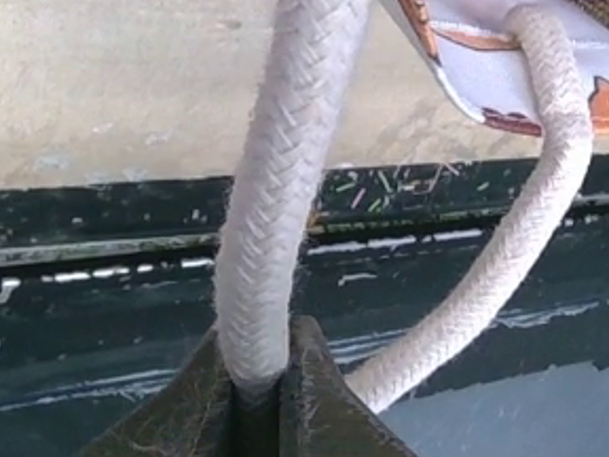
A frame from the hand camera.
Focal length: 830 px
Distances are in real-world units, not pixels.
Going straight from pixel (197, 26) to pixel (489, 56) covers 13 centimeters.
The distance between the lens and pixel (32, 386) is 34 centimeters.
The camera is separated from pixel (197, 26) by 28 centimeters.
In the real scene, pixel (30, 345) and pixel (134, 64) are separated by 12 centimeters, point to point.
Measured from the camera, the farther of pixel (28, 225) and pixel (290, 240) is pixel (28, 225).
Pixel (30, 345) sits 33 centimeters from the camera.
